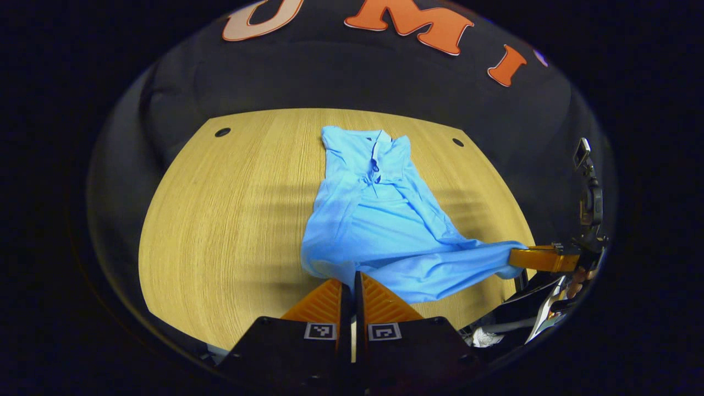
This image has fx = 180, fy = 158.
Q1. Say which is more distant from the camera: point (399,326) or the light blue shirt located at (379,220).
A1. light blue shirt located at (379,220)

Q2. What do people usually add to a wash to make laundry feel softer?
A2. Fabric softener

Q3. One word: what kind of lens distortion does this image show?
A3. Fisheye

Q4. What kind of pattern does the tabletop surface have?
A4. Light wood grain

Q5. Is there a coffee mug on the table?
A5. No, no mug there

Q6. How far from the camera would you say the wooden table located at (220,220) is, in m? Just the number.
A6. 0.257

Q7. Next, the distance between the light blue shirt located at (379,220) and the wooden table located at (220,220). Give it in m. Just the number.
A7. 0.297

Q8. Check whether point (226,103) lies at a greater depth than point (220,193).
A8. yes

